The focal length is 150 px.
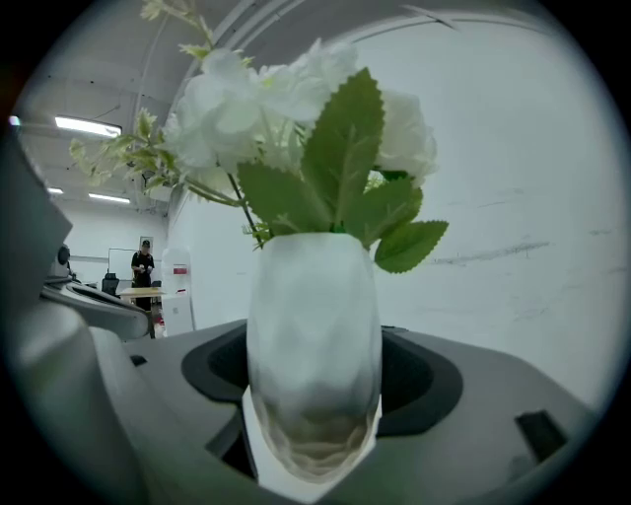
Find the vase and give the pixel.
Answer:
(313, 334)

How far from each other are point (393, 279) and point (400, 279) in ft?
0.05

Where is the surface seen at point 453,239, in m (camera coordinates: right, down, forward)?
(0.279, -0.024, 0.241)

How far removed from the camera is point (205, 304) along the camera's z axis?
3.286 feet

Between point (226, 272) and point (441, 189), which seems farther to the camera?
point (226, 272)

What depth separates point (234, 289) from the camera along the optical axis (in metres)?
0.70

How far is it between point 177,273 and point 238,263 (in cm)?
125.8

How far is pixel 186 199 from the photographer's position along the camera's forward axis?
1922mm

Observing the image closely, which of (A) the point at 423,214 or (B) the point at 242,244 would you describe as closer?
(A) the point at 423,214

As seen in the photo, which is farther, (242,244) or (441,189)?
(242,244)

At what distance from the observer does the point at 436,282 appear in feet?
0.83

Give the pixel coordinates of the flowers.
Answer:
[296, 89]

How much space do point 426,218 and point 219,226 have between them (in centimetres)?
106.2

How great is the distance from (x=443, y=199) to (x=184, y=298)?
2057 millimetres

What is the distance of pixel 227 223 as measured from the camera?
2.616 ft

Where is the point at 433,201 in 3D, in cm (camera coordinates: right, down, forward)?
(25.4, -10.7, 26.6)

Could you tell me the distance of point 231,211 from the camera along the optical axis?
777 mm

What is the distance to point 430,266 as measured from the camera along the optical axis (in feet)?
0.86

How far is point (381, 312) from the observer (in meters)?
0.31
